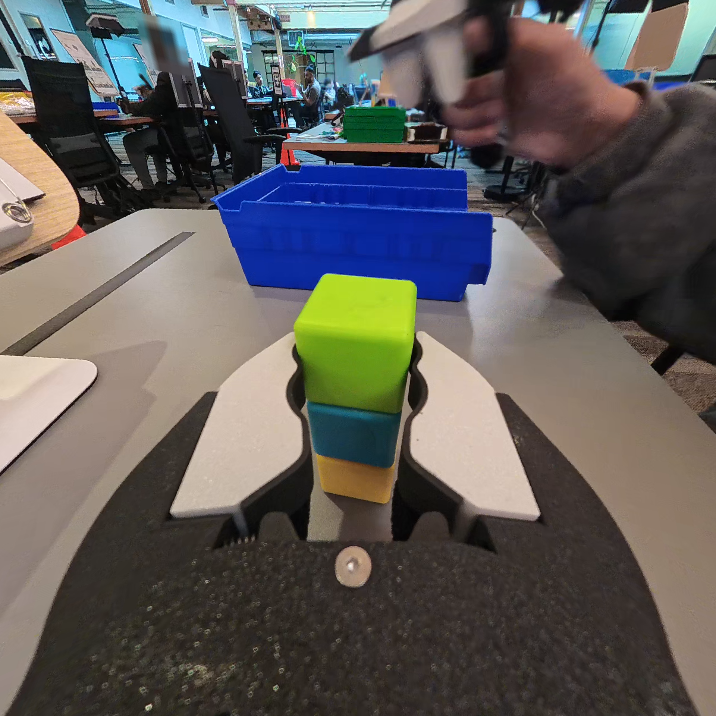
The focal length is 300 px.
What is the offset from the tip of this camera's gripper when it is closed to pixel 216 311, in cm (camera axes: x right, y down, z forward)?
(-15.8, -4.3, 19.5)

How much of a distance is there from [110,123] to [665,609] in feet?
12.065

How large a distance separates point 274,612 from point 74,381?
0.304 m

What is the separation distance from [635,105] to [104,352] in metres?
0.511

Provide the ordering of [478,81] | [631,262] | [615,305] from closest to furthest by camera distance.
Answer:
[478,81] → [631,262] → [615,305]

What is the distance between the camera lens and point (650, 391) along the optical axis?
9.80 inches

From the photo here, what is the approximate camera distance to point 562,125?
0.254 m

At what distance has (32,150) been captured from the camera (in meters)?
0.213

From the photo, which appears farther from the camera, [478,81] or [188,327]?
[188,327]

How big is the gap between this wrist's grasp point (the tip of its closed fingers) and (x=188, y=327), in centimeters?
24.8

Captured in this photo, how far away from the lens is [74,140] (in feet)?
6.788

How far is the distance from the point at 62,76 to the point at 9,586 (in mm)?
3025

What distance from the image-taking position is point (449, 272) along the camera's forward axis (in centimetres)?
32.5

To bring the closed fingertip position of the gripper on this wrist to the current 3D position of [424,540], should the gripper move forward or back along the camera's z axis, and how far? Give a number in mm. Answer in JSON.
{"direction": "back", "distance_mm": 88}

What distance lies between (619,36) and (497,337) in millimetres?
5671

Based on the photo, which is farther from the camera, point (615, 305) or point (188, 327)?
point (615, 305)

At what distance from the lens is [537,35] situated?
8.57 inches

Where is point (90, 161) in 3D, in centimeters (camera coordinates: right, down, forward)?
(-194.9, -143.1, 218.5)

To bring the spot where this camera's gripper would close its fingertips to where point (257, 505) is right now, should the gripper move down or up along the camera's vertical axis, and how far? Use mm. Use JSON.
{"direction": "down", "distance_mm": 41}

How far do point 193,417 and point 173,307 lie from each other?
31.8 centimetres

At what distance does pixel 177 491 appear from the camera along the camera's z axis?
0.064m

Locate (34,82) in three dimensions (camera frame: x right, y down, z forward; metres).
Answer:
(-1.868, -1.593, 1.735)

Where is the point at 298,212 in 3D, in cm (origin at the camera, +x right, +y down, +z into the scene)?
(-6.0, -14.6, 30.0)

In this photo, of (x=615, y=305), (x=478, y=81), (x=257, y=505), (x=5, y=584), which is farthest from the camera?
(x=615, y=305)

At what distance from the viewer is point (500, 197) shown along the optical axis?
3.304m

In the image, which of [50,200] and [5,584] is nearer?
[5,584]

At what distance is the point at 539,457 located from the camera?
7.2cm
